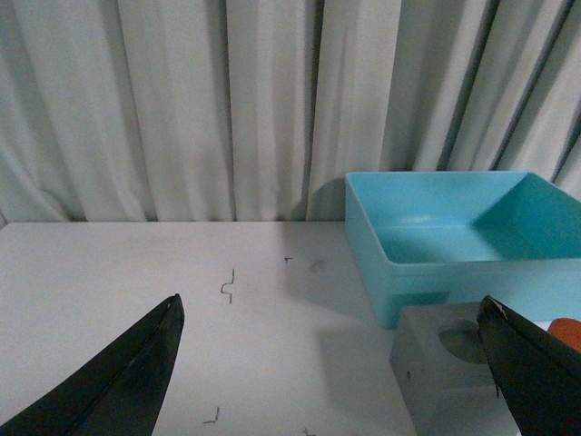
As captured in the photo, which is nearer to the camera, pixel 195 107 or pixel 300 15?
pixel 300 15

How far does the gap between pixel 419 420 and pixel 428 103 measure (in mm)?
421

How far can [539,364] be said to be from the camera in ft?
0.255

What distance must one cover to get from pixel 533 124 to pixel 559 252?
7.67 inches

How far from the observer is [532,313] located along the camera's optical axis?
1.414 ft

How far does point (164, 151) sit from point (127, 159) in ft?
0.221

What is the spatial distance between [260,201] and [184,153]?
14.2 cm

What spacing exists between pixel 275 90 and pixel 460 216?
0.378 meters

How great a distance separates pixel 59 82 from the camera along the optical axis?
18.87 inches

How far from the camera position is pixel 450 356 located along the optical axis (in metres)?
0.296

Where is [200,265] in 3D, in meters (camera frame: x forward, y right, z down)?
(0.528, -0.131, 0.061)

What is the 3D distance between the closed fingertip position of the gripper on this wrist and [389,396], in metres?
0.309

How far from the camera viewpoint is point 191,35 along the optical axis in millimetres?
460

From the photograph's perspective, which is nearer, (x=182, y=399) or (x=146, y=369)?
(x=146, y=369)

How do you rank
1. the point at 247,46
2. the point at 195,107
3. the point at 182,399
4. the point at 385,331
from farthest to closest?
the point at 195,107 > the point at 247,46 > the point at 385,331 > the point at 182,399

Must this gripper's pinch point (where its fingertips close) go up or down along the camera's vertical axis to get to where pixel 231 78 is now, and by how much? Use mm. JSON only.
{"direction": "up", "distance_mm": 216}

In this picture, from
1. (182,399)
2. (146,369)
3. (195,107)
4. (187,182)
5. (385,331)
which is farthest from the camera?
(187,182)

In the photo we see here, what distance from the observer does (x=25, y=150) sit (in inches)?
21.49

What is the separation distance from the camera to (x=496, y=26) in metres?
0.474

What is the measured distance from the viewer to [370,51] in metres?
0.468

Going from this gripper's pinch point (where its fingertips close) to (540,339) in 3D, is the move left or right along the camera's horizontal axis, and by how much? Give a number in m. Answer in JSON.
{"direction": "right", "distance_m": 0.047}

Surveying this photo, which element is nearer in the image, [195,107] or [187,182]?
[195,107]

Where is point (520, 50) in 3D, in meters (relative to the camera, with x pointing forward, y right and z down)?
(0.480, 0.308, -0.231)

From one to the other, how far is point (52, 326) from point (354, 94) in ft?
1.591

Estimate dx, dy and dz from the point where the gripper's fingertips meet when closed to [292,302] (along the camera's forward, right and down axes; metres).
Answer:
(0.366, -0.006, 0.081)

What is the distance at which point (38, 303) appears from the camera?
46.1 cm

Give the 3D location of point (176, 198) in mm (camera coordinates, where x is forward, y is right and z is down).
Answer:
(597, -187, -41)
